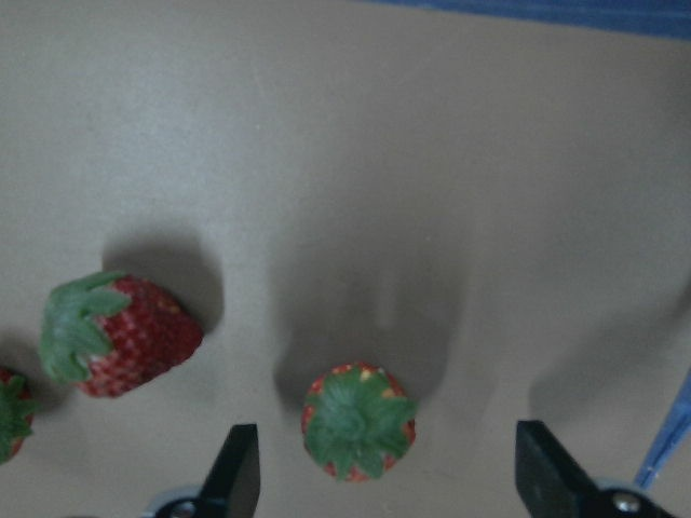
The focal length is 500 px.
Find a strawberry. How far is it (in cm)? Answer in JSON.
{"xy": [116, 329], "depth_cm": 11.8}
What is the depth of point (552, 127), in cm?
11.8
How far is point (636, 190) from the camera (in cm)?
12.3
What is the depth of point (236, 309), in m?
0.143
